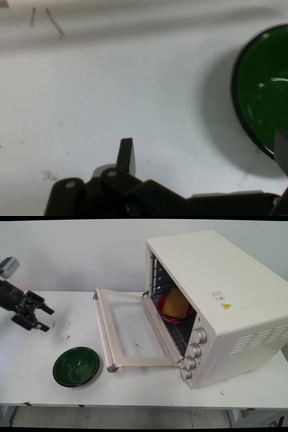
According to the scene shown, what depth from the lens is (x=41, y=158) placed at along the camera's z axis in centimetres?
31.3

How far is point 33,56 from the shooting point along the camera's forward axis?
1.134ft

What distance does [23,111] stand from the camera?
32.6cm

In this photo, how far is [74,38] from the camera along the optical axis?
356 millimetres

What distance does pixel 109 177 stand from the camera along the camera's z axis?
13.2 cm

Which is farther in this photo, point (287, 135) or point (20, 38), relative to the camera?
point (20, 38)

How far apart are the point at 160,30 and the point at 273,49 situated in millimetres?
124

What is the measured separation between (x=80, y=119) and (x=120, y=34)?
4.24 inches

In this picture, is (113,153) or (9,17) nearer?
(113,153)

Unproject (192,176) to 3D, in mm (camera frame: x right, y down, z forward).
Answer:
(48, 68, 316)

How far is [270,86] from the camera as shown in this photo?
347 millimetres

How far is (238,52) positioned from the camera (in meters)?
0.363

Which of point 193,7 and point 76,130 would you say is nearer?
point 76,130

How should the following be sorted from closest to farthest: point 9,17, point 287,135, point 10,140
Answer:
point 287,135 < point 10,140 < point 9,17

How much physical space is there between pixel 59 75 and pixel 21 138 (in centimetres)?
7.4

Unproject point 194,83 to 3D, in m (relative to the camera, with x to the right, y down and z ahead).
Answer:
(0.056, -0.027, 0.349)

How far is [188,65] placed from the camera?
35.5 centimetres

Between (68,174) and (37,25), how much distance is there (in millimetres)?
168

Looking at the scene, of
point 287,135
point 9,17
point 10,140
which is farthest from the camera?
point 9,17

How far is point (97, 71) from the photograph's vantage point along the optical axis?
346mm

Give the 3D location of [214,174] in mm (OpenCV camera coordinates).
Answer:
(70, 67, 318)

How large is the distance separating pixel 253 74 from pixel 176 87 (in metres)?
0.080

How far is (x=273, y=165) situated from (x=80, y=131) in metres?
0.199
